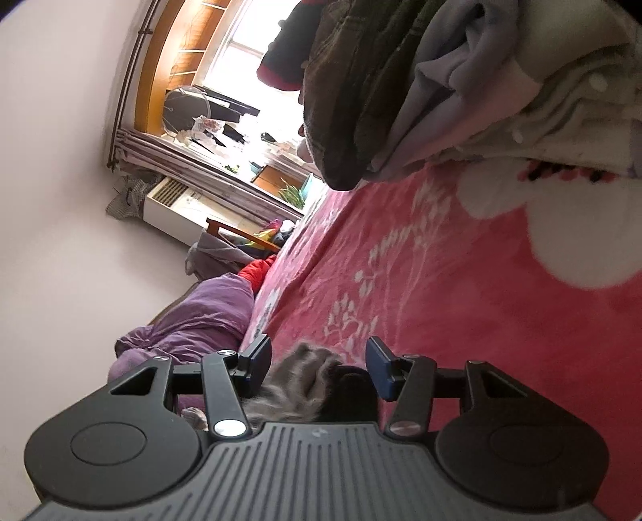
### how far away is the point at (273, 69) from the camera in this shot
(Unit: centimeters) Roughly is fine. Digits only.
32

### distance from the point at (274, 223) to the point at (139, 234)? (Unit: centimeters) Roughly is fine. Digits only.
132

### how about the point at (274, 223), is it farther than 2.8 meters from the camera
no

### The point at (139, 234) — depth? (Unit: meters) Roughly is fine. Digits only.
2.31

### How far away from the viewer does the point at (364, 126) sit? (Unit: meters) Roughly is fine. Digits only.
0.16

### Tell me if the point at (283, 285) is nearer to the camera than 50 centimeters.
no

